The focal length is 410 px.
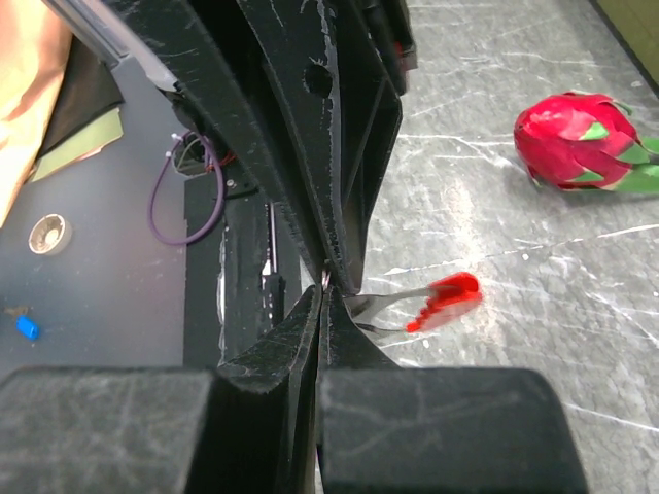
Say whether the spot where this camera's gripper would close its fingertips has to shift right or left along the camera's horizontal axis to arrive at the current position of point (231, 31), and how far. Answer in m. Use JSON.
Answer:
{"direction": "left", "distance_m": 0.023}

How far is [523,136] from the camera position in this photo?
40.4cm

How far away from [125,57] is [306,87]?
803 mm

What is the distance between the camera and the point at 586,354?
0.39 m

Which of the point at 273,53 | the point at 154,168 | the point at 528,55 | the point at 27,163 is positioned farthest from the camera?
the point at 27,163

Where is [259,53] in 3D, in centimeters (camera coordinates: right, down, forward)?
(-2.2, -5.4, 11.3)

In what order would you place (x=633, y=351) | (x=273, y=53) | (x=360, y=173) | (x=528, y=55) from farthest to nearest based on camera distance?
(x=528, y=55) > (x=633, y=351) > (x=360, y=173) > (x=273, y=53)

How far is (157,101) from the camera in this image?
677 millimetres

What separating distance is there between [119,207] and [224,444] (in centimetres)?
65.9

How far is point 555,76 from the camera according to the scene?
0.51m

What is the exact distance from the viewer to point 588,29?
0.52 meters

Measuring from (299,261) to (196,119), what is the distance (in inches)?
8.31

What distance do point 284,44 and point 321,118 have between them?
0.02 metres

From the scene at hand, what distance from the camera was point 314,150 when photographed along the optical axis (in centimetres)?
12.4

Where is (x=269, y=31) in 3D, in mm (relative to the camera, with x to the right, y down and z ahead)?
(-17, -54, 102)

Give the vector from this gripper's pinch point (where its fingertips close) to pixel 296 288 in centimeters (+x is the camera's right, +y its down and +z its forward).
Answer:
(-4.5, 3.5, 34.4)

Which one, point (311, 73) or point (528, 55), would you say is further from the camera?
point (528, 55)

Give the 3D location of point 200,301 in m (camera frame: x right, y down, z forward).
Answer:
(-0.173, 0.071, 0.512)

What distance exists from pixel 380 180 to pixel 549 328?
327mm

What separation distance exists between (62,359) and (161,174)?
288 millimetres

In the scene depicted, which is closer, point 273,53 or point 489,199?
point 273,53

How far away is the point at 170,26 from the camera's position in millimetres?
102

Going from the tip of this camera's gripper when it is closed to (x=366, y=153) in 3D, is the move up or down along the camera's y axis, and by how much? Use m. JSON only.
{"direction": "up", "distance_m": 0.055}

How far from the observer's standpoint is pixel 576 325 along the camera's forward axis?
0.40 m

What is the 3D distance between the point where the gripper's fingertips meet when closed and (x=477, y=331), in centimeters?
31.8

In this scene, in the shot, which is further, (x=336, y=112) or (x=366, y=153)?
(x=366, y=153)

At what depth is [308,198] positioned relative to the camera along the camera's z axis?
138mm
